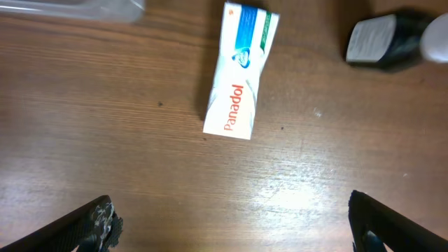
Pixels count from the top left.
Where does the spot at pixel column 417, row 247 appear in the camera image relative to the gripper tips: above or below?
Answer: The spot at pixel column 417, row 247 appears below the gripper tips in the camera image.
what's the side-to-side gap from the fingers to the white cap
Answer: My estimate is 13.5 cm to the right.
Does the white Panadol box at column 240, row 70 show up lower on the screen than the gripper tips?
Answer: No.
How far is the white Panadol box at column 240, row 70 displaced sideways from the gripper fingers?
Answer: Roughly 1.6 cm to the right.
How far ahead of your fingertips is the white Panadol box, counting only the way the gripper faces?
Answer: 13.7 cm ahead.
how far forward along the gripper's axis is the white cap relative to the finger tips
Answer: Around 8.1 cm forward.
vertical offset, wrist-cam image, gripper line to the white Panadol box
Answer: Nudge it 3.1 cm up.
